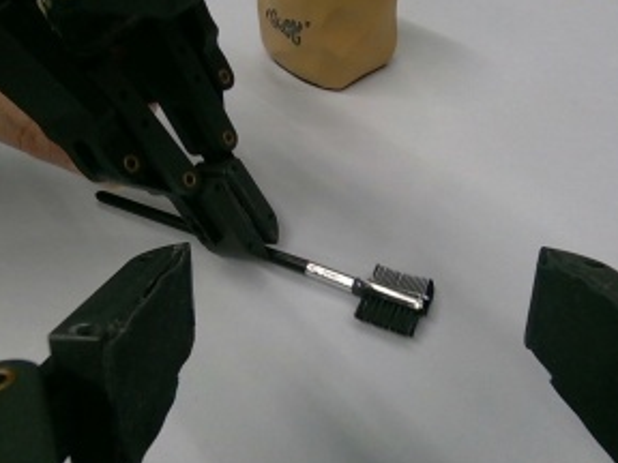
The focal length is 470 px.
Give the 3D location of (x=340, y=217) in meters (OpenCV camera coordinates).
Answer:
(0.014, -0.006, 0.211)

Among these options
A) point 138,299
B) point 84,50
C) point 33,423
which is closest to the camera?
point 33,423

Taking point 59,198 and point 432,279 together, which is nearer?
point 432,279

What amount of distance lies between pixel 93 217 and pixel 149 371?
0.17 meters

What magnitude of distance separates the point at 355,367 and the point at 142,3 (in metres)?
0.13

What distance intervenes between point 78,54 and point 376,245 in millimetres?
128

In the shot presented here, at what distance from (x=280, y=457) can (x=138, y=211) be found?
13.0cm

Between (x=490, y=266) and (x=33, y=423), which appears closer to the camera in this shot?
(x=33, y=423)

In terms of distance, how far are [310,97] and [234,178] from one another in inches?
4.41

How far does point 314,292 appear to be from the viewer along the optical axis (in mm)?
187

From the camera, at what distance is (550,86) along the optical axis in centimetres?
26.5

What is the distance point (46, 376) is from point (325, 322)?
12.2cm

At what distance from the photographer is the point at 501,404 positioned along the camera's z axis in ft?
0.51

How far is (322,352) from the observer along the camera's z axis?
0.558 feet

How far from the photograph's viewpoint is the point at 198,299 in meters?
0.19

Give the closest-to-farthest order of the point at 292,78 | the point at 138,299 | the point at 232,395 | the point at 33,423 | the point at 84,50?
the point at 33,423, the point at 138,299, the point at 84,50, the point at 232,395, the point at 292,78

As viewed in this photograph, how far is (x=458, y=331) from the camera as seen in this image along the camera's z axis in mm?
172

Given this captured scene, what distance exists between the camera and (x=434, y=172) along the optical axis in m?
0.23

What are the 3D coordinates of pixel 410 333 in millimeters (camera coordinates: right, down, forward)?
(37, 37, 171)

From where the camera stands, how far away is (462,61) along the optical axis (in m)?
0.29

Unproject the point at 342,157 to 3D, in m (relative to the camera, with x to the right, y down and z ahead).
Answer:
(0.017, -0.037, 0.236)

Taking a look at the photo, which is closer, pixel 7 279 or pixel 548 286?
pixel 548 286

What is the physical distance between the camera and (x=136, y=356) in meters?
0.07
